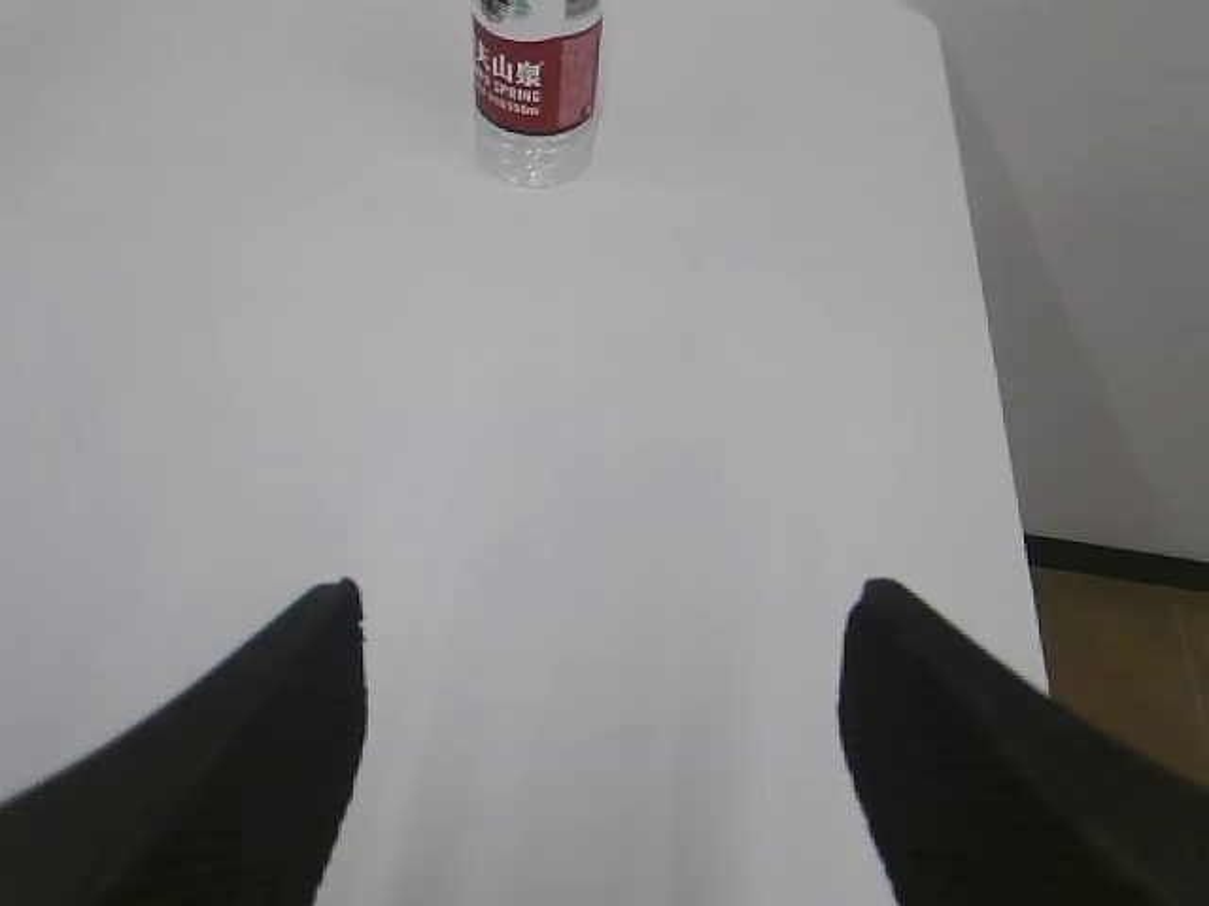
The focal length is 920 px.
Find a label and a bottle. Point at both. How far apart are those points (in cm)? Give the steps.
Label: at (535, 85), depth ~ 44.1 cm
Bottle: at (535, 46), depth ~ 42.3 cm
Offset in the image plane ~ 1.2 cm
Depth offset = 44.1 - 42.3 = 1.8 cm
Total distance = sqrt(offset in the image plane**2 + depth offset**2) = sqrt(1.2**2 + 1.8**2) = 2.2 cm
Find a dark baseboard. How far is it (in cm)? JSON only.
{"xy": [1047, 552], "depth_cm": 120.0}
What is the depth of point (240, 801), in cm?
8.2
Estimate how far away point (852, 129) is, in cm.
54.7
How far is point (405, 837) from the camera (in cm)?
29.1
